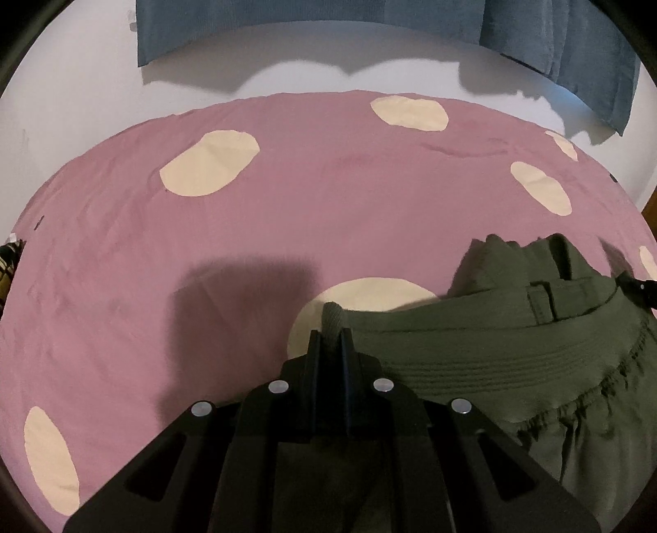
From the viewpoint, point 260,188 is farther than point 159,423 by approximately 9 cm.
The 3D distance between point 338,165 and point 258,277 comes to 12 cm.
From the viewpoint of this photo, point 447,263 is 15 cm away.
